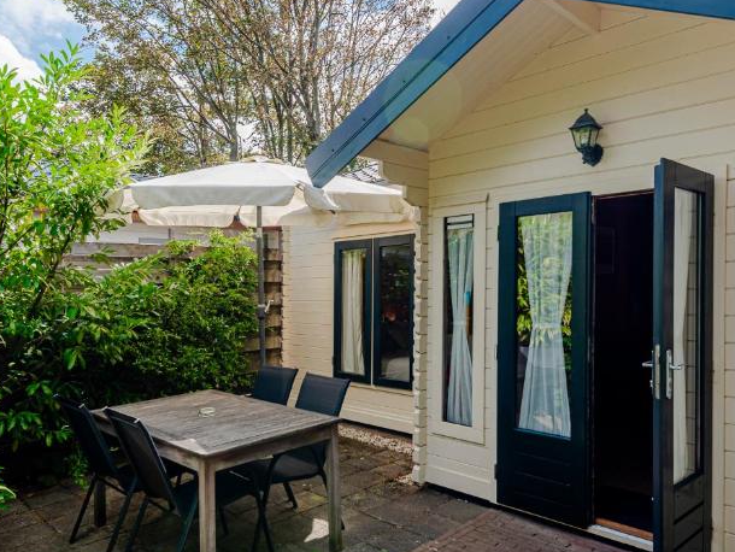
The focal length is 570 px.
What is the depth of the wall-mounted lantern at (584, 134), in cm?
348.8
